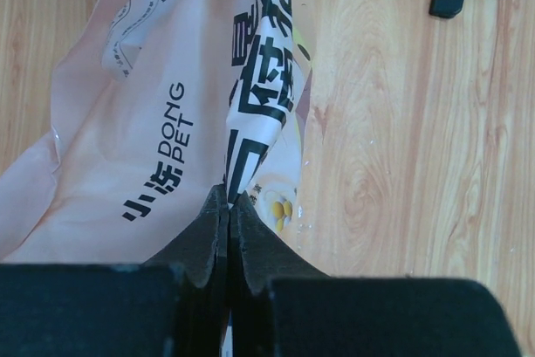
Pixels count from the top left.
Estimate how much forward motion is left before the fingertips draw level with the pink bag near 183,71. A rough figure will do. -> 4 cm
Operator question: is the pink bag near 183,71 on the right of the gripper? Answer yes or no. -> No
